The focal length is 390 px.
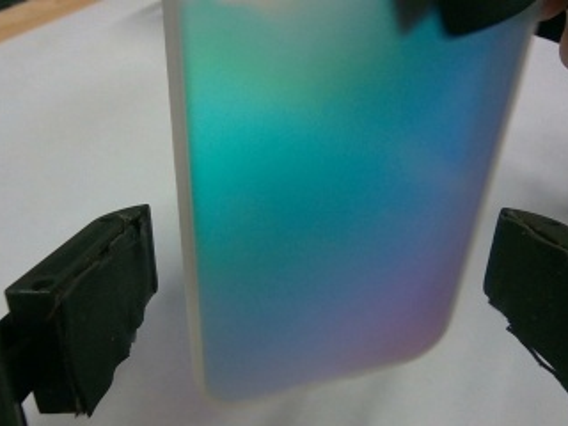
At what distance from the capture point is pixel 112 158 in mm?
265

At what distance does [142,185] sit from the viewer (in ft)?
0.825

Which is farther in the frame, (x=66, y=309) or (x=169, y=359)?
(x=169, y=359)

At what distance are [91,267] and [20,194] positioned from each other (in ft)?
0.709

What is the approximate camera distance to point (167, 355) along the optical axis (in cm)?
18.6

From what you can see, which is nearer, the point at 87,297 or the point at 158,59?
the point at 87,297

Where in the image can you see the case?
(327, 187)

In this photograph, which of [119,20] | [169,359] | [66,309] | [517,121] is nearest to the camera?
[66,309]

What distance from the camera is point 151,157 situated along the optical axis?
26.8 cm

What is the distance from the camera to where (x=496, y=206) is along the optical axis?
262mm

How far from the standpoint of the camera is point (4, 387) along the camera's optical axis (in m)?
0.049

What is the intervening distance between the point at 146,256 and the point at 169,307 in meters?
0.123

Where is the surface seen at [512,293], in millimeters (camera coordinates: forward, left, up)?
(84, -50, -18)

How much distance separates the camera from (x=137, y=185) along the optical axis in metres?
0.251

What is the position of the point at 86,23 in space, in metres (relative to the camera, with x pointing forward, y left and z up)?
(0.376, 0.194, 0.185)

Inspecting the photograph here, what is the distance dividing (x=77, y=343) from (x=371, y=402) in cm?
15.2

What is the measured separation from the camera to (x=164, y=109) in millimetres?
301

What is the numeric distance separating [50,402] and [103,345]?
12mm
